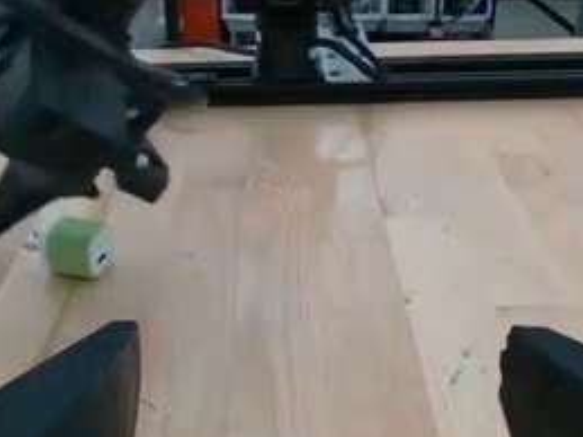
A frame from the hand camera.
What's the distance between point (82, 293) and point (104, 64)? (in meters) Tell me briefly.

The distance is about 0.153 metres.

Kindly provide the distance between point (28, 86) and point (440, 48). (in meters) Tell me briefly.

About 0.554 metres.

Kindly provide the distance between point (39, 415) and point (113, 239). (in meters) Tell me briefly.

Best guess: 0.401 metres.

